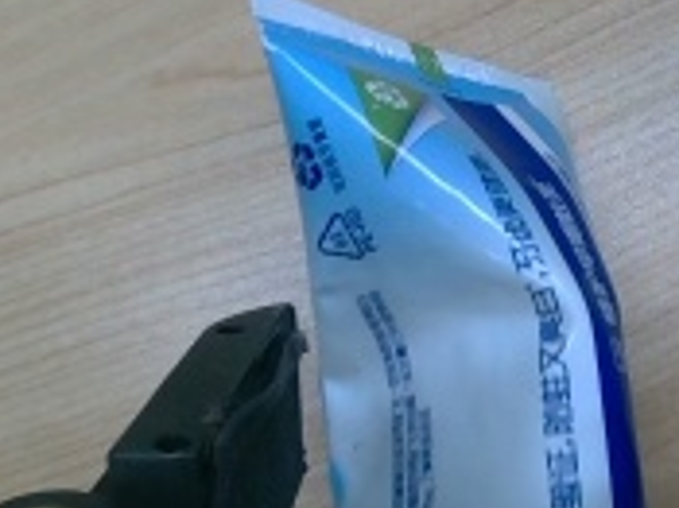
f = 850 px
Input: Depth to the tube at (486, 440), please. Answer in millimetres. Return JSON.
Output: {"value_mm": 101}
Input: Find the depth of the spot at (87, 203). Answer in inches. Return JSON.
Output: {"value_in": 6.6}
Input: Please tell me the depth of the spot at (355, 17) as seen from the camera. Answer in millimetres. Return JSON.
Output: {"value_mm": 164}
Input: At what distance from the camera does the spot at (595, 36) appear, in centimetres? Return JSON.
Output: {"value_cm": 14.9}
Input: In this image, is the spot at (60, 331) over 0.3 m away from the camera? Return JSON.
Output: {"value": false}
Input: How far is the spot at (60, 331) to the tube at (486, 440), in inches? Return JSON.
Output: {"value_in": 3.6}
